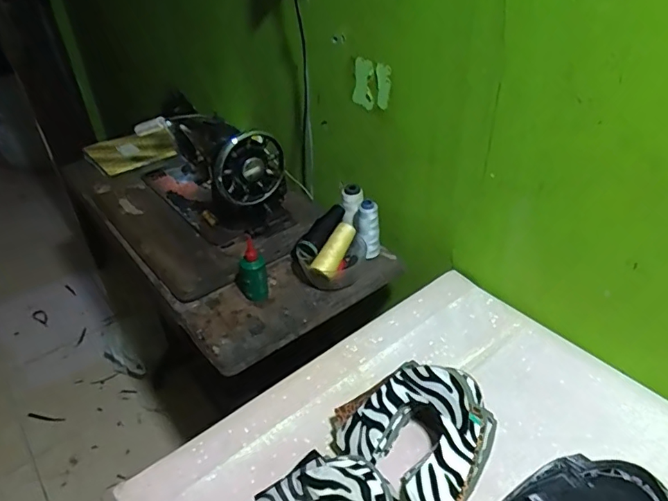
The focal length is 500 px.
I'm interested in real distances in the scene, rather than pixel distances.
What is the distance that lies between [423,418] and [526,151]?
388mm

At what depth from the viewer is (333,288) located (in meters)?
0.89

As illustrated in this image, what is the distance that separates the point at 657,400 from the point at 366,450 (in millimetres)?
405

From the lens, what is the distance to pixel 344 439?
2.019ft

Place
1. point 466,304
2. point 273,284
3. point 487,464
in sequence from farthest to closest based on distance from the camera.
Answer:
point 273,284
point 466,304
point 487,464

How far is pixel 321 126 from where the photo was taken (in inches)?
41.42

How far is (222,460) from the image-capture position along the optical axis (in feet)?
2.04

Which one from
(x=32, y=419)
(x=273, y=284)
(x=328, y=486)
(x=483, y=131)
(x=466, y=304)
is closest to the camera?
(x=328, y=486)

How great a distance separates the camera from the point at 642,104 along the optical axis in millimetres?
540

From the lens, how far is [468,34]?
2.219ft

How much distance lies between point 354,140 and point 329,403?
0.55 meters

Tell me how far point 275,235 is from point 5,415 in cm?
118.4

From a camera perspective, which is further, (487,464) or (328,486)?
(487,464)

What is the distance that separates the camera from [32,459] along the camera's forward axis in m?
1.46

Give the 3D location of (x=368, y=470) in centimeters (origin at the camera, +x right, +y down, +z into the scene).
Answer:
(3.7, 23.3, 53.2)

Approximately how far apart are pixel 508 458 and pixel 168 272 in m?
0.60

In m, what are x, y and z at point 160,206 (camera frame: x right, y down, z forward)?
(-0.369, -0.093, 1.072)

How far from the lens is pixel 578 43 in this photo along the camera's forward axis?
1.864 feet

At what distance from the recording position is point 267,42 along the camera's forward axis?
3.728 feet

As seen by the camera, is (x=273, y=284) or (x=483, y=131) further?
(x=273, y=284)

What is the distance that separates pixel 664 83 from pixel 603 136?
83 mm

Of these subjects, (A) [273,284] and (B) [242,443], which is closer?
(B) [242,443]

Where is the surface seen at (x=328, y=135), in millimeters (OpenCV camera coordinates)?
(-11, -241, 1062)
